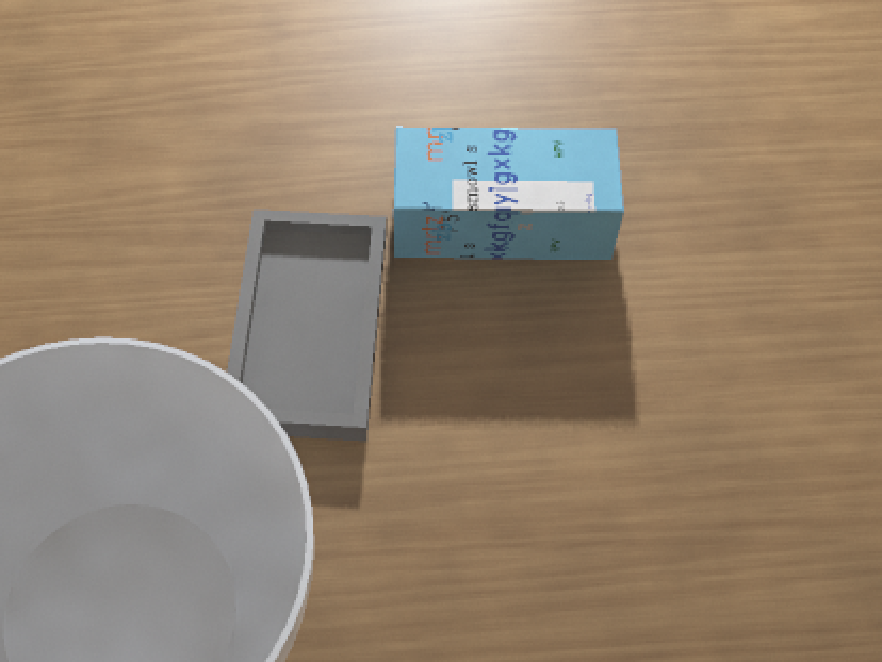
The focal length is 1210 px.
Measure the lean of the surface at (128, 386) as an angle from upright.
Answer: 14 deg
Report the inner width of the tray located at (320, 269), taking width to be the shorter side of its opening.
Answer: 57 mm
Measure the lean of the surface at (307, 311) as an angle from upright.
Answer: 90 deg
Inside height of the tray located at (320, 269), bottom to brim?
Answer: 8 mm
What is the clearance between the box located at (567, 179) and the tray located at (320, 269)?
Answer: 4 mm
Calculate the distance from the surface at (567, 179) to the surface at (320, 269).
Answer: 135 mm
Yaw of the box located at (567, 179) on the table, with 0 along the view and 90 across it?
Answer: 87 deg
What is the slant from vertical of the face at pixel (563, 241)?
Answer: 0 deg
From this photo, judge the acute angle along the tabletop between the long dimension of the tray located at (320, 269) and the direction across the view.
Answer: 87 deg
